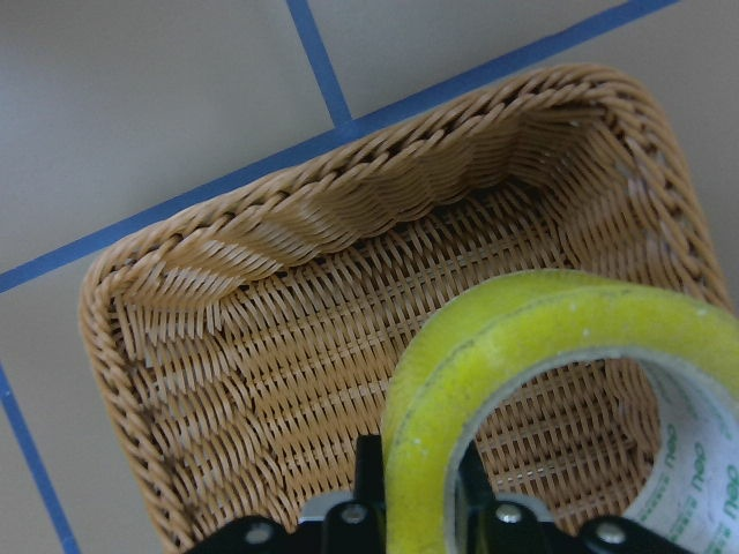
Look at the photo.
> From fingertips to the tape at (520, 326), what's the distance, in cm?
6.2 centimetres.
